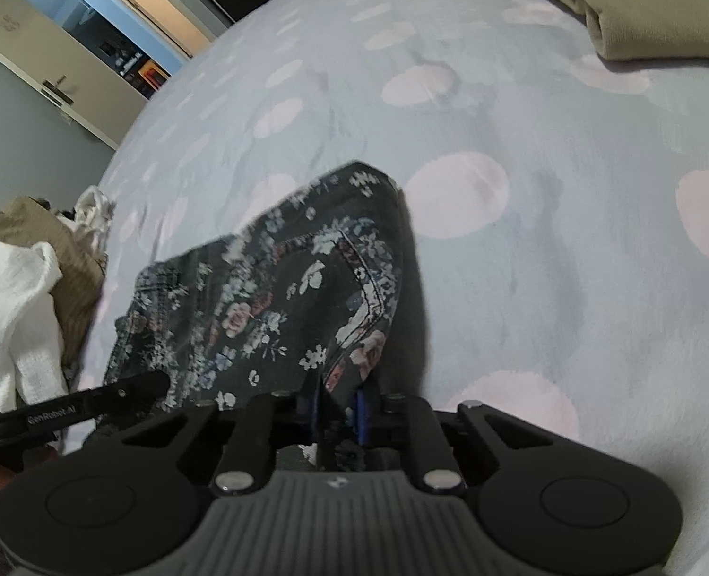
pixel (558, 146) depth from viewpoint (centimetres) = 18.8
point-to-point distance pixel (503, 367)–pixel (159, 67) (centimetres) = 398.4
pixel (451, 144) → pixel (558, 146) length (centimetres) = 7.7
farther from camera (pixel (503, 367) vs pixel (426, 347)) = pixel (426, 347)
